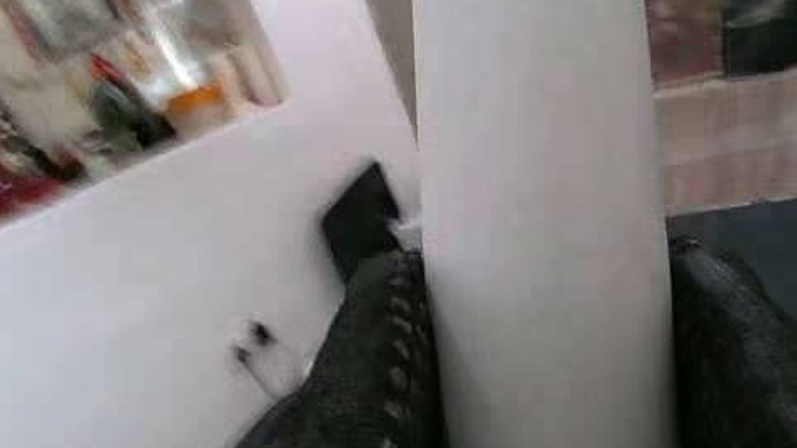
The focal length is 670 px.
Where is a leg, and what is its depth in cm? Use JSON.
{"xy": [541, 277], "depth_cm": 7.5}
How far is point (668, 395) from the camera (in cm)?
7.8
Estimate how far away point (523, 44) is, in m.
0.075
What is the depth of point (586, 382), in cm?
7.4
